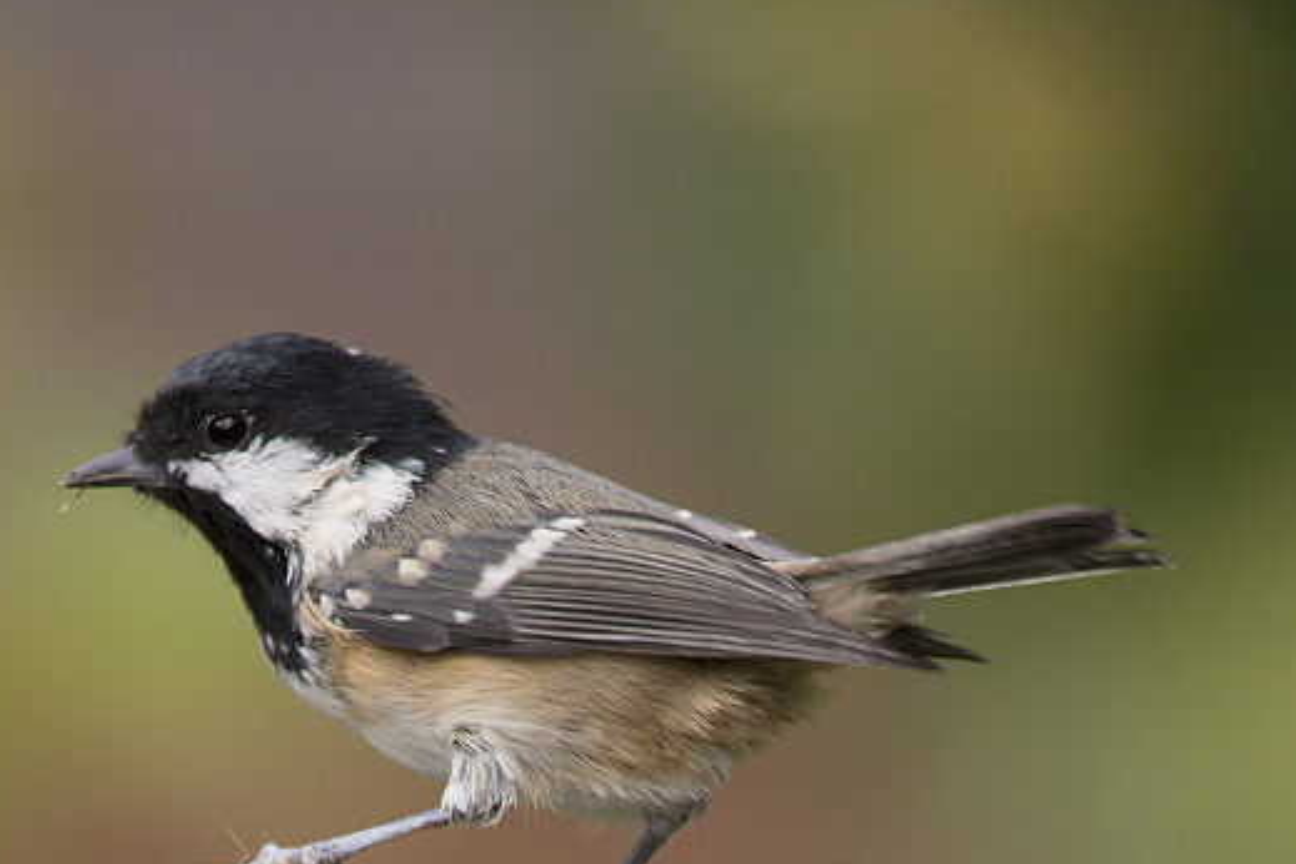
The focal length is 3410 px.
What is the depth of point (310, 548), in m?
0.325
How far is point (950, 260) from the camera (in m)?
0.465
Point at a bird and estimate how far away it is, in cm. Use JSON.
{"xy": [533, 610], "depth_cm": 31.9}
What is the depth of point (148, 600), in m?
0.418
